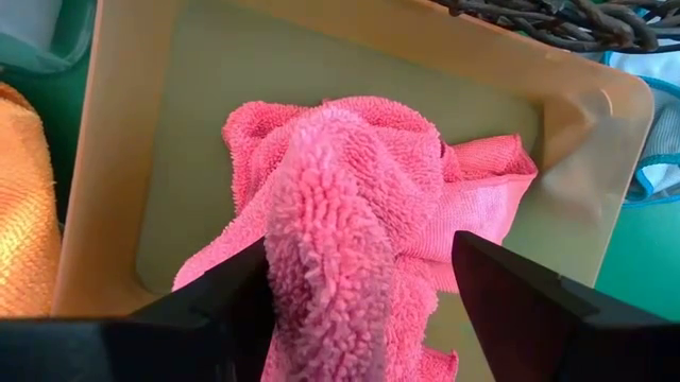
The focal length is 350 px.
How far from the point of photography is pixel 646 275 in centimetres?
29.3

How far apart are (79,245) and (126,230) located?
0.05 meters

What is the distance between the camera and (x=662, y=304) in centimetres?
30.3

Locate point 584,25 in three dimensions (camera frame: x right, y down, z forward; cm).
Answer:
(9.3, -6.2, 12.8)

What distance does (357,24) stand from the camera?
0.18 metres

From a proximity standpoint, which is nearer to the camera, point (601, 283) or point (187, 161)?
point (187, 161)

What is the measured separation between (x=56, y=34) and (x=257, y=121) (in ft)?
0.34

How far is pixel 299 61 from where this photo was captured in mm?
196

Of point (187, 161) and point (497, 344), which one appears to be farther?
point (187, 161)

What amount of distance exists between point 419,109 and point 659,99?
0.520ft

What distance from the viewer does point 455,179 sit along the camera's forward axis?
0.657 feet

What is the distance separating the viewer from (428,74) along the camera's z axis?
0.21 m

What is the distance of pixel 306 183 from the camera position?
79 mm

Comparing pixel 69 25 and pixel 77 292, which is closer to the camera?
pixel 77 292

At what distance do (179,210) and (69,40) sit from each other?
0.328 feet

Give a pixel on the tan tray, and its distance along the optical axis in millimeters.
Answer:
[117, 191], 155 millimeters

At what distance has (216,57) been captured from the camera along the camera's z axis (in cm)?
18.6

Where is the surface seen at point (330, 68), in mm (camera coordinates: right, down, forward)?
(-4, -71, 201)

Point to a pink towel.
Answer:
(371, 203)
